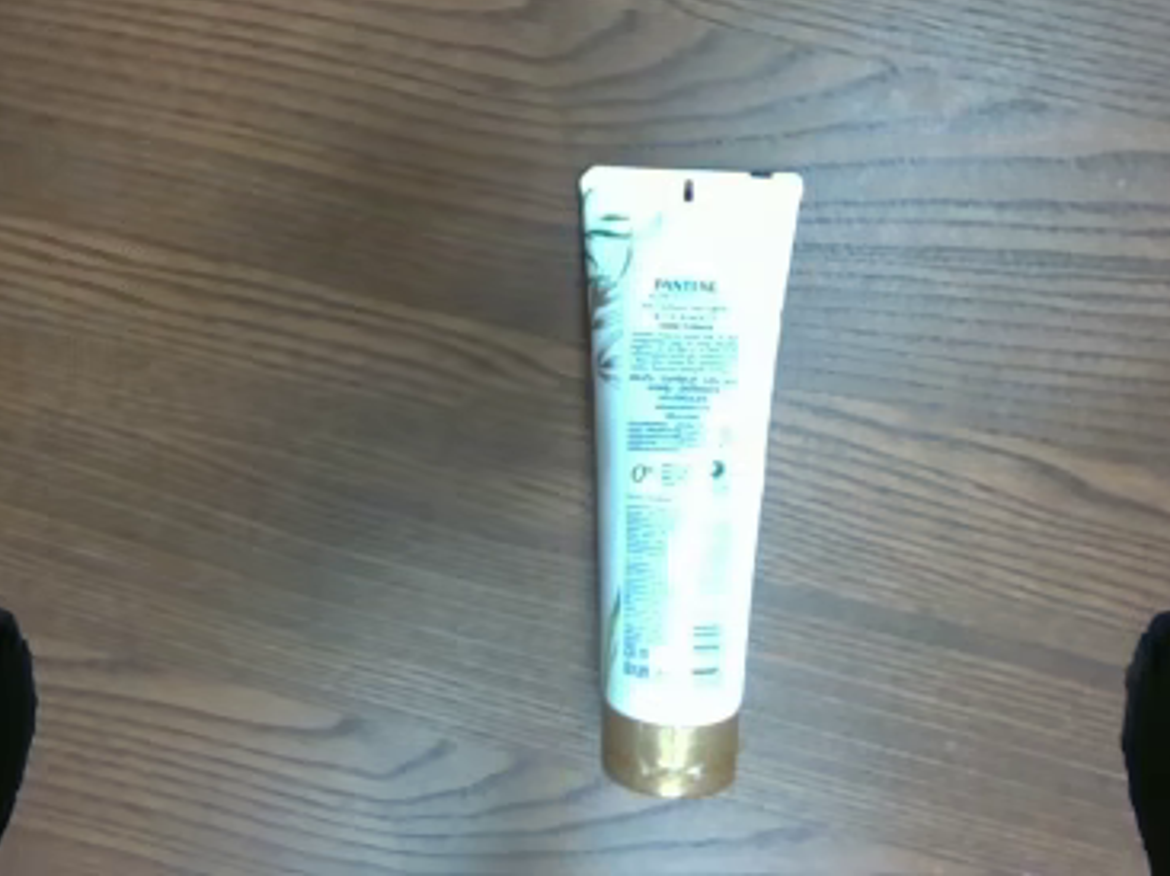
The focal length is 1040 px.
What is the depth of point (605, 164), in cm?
37.7
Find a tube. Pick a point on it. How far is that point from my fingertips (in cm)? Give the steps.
Where the fingertips would meet: at (556, 672), depth ≈ 9.5 cm
Tube: at (692, 231), depth ≈ 36.5 cm
Ahead = object depth - fingertip depth = 36.5 - 9.5 = 27.0 cm
Right of the fingertips ≈ 4.5 cm
Down from the fingertips ≈ -5.9 cm
Distance = √(ahead² + right² + down²) = √(27.0² + 4.5² + (-5.9)²) = 28.0 cm
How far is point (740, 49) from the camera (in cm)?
37.0
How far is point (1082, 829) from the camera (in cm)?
39.0
